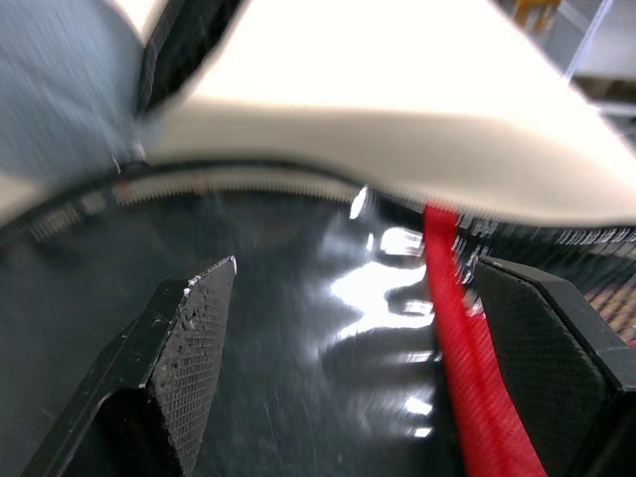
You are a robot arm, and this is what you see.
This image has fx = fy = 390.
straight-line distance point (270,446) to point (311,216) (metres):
0.08
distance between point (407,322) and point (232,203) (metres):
0.08
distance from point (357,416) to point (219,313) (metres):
0.05
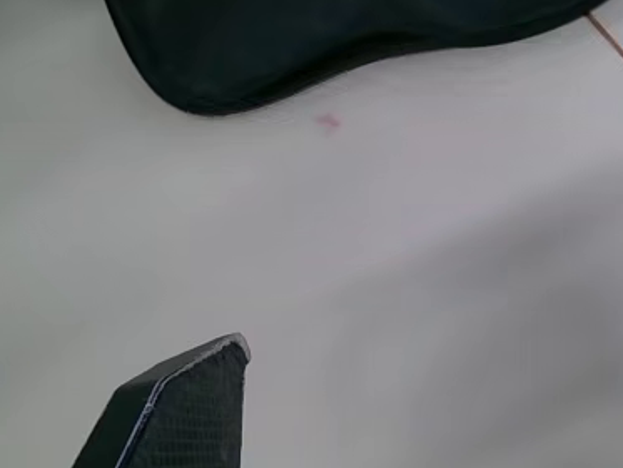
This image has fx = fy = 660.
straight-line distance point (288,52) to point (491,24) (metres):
0.09
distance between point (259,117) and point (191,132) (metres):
0.03
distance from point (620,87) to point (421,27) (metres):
0.09
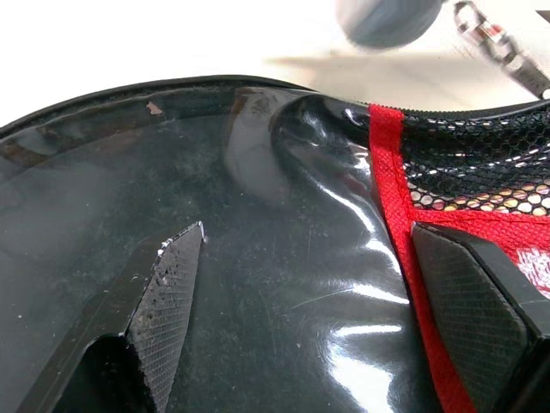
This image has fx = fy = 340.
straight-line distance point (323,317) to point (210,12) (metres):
0.22
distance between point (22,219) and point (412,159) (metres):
0.13
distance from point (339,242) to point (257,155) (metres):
0.04
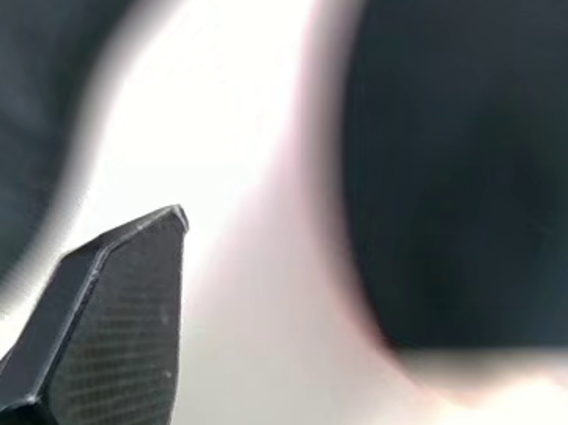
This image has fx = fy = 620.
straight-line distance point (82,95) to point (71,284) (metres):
0.11
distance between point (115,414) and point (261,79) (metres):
0.12
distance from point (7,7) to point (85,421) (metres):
0.14
